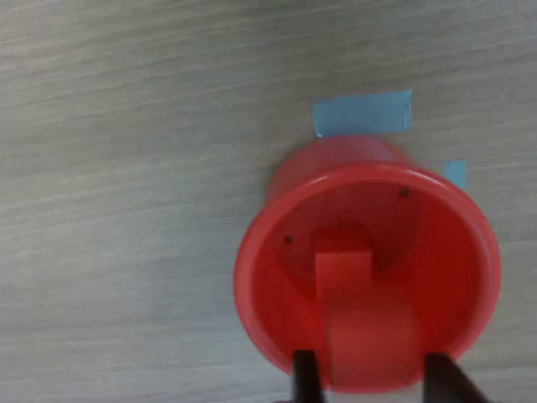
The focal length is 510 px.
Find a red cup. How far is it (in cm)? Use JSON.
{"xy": [349, 201], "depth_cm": 24.5}
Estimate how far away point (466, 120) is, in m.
0.23
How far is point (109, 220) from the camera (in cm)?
25.9
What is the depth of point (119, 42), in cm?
22.5
